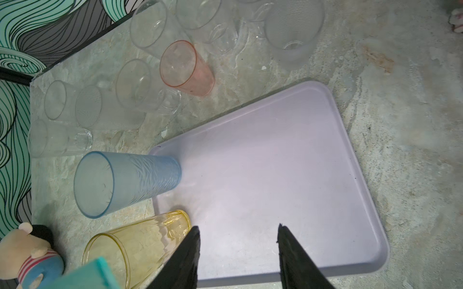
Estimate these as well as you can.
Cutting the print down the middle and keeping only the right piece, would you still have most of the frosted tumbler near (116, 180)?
No

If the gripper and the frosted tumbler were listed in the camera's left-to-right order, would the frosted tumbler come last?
No

